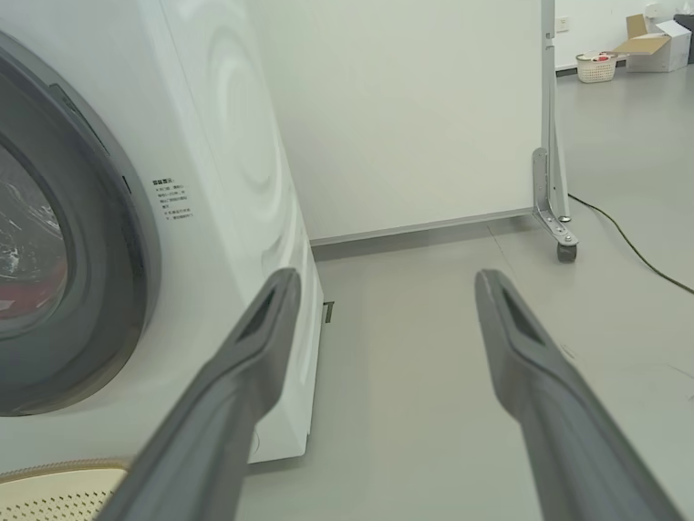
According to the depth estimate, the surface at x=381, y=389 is 73.4 cm from the camera.
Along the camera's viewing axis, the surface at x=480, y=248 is 109.0 cm out.
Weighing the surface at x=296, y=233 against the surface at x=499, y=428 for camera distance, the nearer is the surface at x=499, y=428.
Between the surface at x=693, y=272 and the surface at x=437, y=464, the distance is 65.9 cm.
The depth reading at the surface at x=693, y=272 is 82.9 cm.
